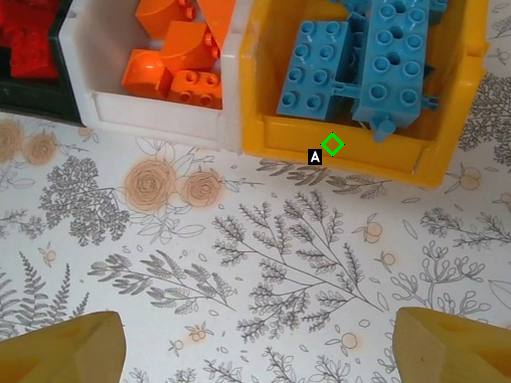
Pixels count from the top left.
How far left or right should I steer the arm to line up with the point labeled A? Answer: right by 45 millimeters
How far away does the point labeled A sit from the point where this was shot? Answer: 229 millimeters
